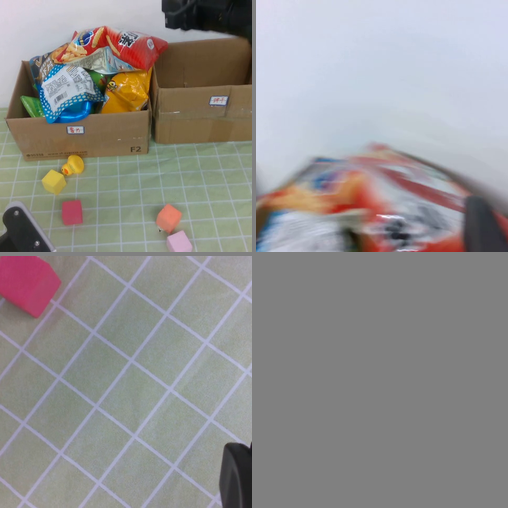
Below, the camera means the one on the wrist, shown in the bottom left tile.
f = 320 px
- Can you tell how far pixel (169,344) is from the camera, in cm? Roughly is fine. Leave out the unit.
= 26
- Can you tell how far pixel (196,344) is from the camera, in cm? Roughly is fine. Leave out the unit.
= 25
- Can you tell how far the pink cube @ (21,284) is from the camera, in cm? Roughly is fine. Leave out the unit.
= 23
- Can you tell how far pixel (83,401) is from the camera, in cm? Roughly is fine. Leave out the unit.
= 26
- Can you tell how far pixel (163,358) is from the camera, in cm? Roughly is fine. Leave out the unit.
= 26
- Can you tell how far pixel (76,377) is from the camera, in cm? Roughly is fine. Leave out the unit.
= 26
